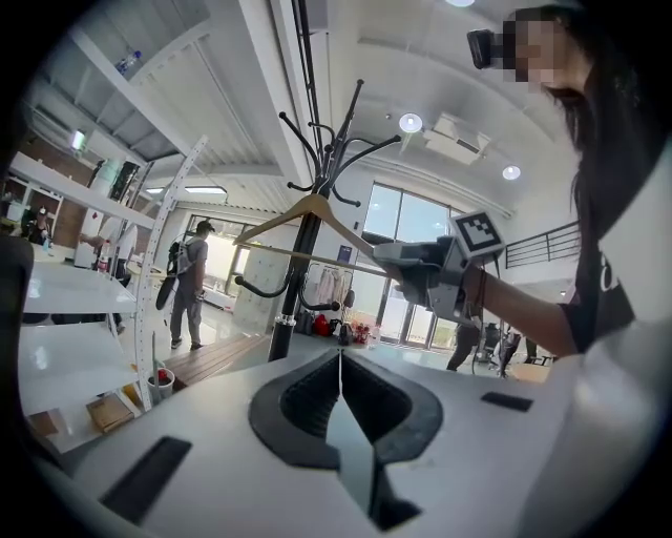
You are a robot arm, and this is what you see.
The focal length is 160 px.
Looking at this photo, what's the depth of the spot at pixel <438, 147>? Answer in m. 3.15 meters
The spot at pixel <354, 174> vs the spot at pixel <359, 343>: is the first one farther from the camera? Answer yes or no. yes
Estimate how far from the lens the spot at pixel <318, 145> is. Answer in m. 2.60 meters
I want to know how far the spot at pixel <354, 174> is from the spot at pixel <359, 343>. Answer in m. 4.44 meters
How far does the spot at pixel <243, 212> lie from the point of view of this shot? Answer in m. 3.93 meters
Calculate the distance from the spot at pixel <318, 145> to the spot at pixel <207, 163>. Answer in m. 2.15 meters
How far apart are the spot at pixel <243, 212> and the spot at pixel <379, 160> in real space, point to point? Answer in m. 4.12 meters
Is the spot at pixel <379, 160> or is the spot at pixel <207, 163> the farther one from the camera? the spot at pixel <379, 160>
